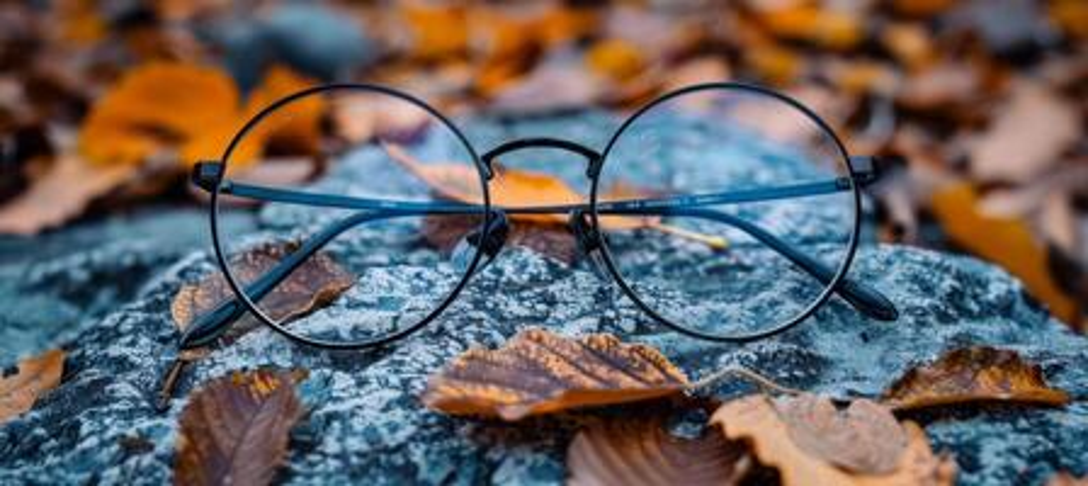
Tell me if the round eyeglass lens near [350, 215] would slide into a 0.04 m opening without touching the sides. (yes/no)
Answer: No.
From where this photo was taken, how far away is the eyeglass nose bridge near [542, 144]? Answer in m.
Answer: 0.321
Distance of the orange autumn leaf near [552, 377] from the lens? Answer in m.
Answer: 0.268
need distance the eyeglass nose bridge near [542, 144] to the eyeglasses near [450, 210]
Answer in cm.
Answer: 2.3
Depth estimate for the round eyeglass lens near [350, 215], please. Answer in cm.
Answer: 33.1
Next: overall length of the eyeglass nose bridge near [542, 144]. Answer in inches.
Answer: 0.9
